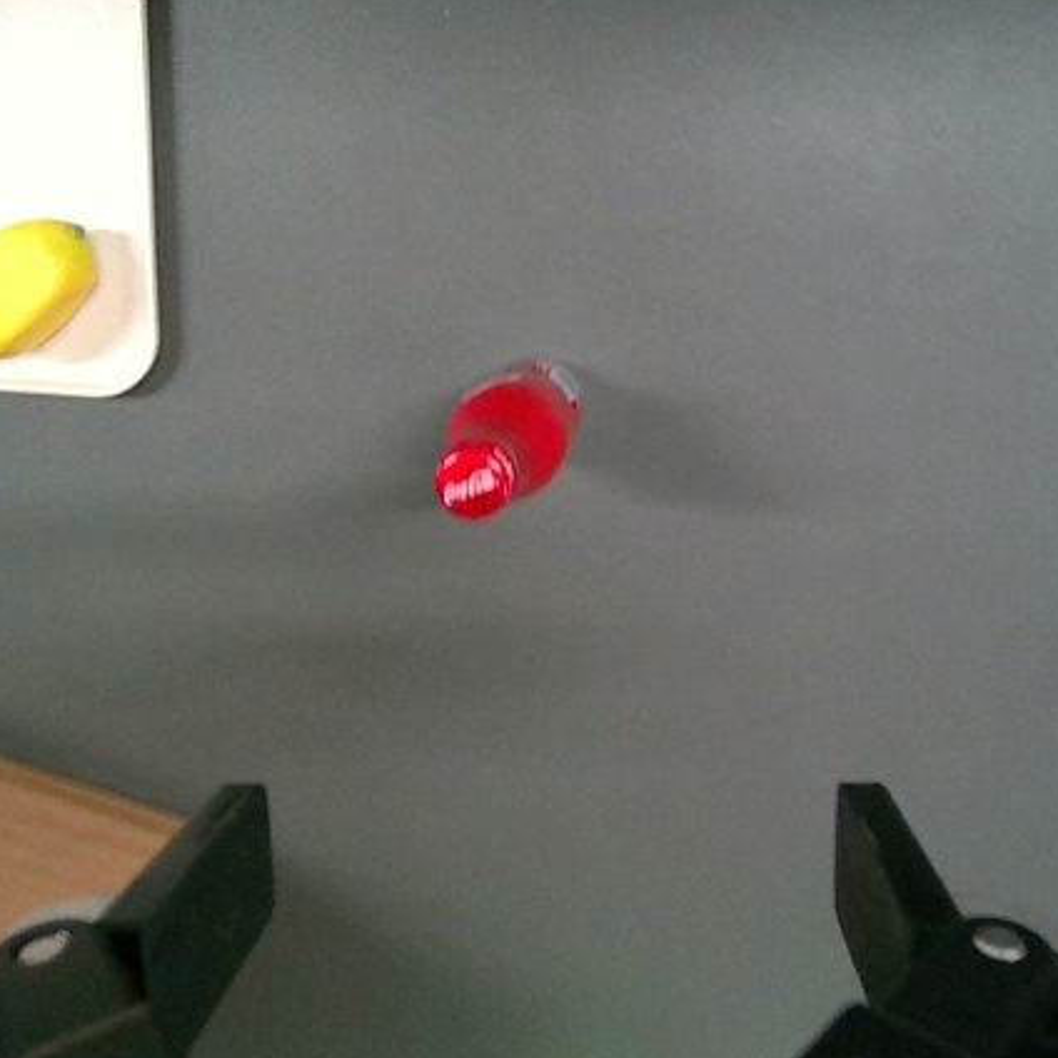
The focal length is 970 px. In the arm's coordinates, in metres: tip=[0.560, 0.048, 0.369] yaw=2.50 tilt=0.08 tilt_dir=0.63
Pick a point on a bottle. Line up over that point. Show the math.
Bottle: pixel (510, 430)
Going straight down, the gripper lands at: (604, 428)
Offset right in the picture: about -0.031 m
Offset up in the picture: about 0.024 m
Picture right, in the arm's axes = (cos(yaw), sin(yaw)) = (cos(2.50), sin(2.50)) = (-0.801, 0.598)
Picture up, in the arm's axes = (-sin(yaw), cos(yaw)) = (-0.598, -0.801)
Move = offset right * picture right + offset up * picture up = -0.031 * (-0.801, 0.598) + 0.024 * (-0.598, -0.801) = (0.010, -0.038) m
Goal = tip + move = (0.560, 0.048) + (0.010, -0.038) = (0.570, 0.010) m
Length of the move = sqrt(0.010^2 + (-0.038)^2) = 0.039 m
Lined up before moving (within 0.02 m)? 0.039 >= 0.02, so no
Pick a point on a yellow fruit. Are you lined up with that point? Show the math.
Yellow fruit: pixel (23, 280)
Going straight down, the gripper lands at: (604, 428)
Offset right in the picture: about -0.281 m
Offset up in the picture: about 0.085 m
Picture right, in the arm's axes = (cos(yaw), sin(yaw)) = (cos(2.50), sin(2.50)) = (-0.801, 0.598)
Picture up, in the arm's axes = (-sin(yaw), cos(yaw)) = (-0.598, -0.801)
Move = offset right * picture right + offset up * picture up = -0.281 * (-0.801, 0.598) + 0.085 * (-0.598, -0.801) = (0.174, -0.236) m
Goal = tip + move = (0.560, 0.048) + (0.174, -0.236) = (0.734, -0.188) m
Length of the move = sqrt(0.174^2 + (-0.236)^2) = 0.293 m
Lined up (within 0.02 m)? 0.293 >= 0.02, so no
